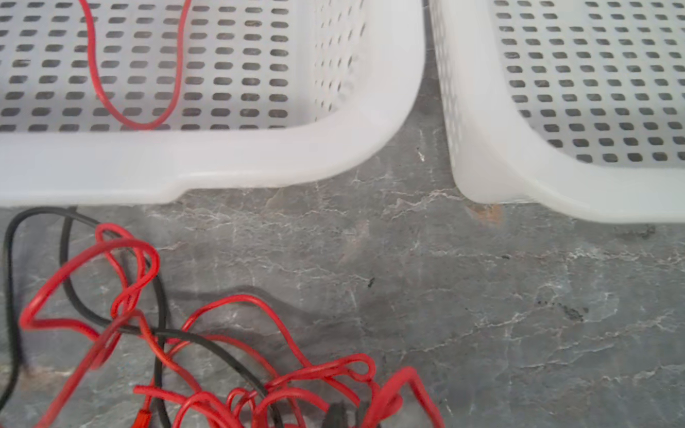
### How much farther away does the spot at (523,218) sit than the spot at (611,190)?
10.8 cm.

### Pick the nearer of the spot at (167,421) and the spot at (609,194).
The spot at (609,194).

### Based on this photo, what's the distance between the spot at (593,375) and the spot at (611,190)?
13.5 cm.

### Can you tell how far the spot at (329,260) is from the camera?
18.2 cm.

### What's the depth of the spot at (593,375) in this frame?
17.3 cm.

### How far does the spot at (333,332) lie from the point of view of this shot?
17.3 cm.

